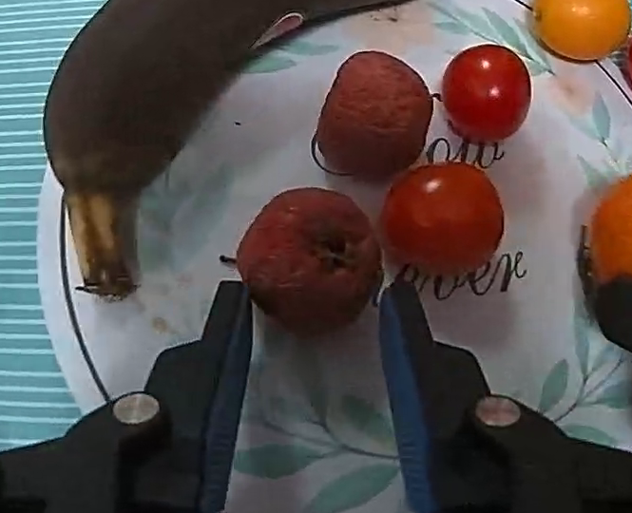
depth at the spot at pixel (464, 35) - 0.183 metres.
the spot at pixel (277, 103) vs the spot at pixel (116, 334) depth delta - 0.028 metres.
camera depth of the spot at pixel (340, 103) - 0.136 metres.
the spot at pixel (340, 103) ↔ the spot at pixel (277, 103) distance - 0.032 metres.
